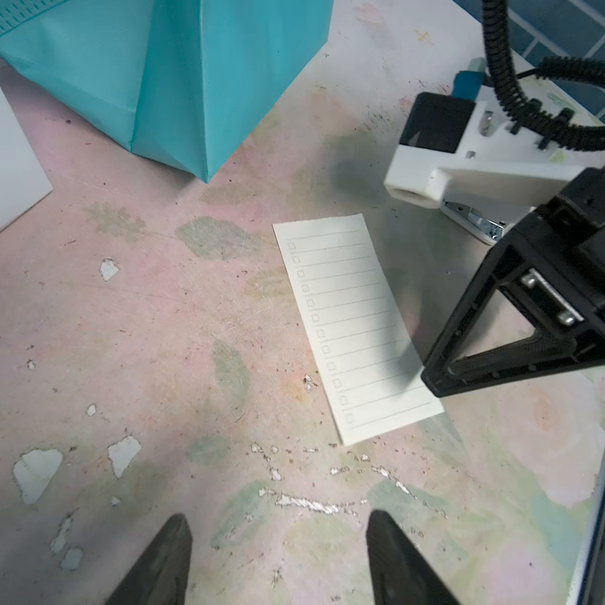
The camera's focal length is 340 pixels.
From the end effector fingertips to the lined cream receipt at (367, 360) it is 12.9 cm.
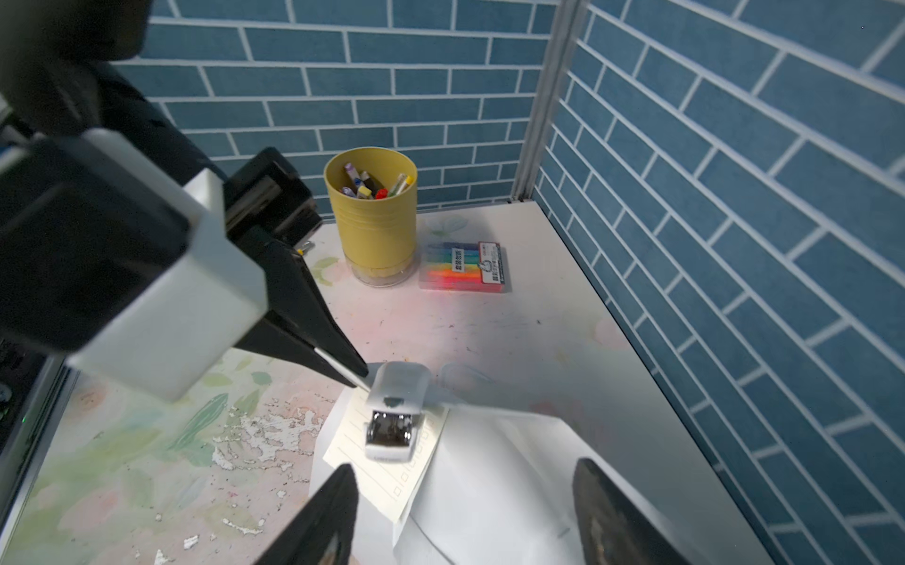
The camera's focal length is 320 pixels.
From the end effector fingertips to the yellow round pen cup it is 35.9 cm.
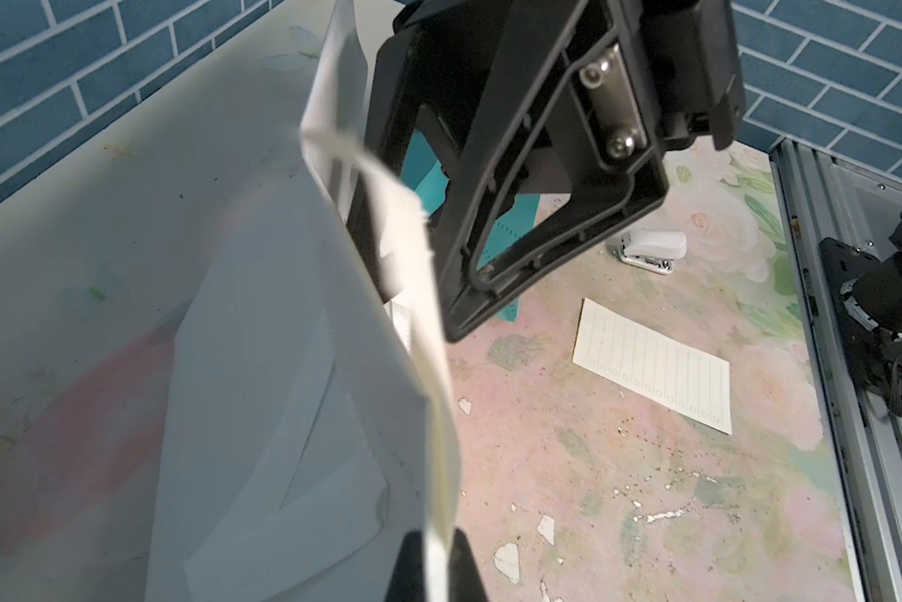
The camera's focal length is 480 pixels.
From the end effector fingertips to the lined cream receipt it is 36.9 cm.
